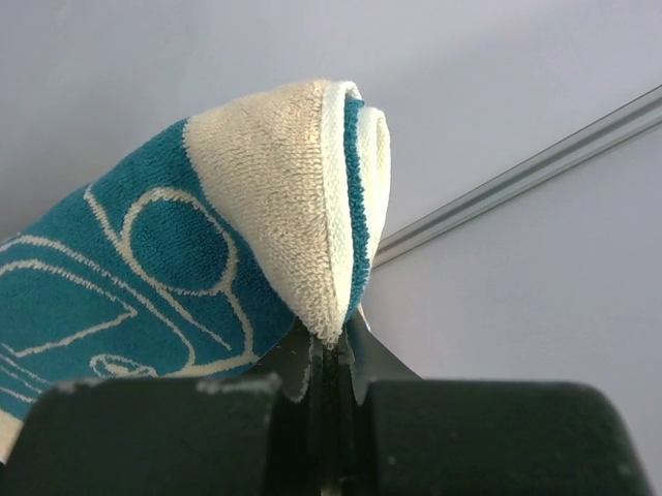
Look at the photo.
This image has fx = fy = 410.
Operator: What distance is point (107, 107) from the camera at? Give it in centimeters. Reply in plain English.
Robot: Point (107, 107) is at a depth of 25.4 centimeters.
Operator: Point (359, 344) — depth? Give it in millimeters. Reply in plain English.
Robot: In this image, the depth of point (359, 344) is roughly 95 millimeters.
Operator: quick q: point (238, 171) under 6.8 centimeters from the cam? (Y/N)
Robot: N
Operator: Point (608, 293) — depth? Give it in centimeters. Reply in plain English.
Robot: The camera is separated from point (608, 293) by 43.6 centimeters.
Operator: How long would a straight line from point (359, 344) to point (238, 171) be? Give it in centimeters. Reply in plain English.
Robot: A string stretched from point (359, 344) to point (238, 171) would measure 5.6 centimeters.
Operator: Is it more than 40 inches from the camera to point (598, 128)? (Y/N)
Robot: N
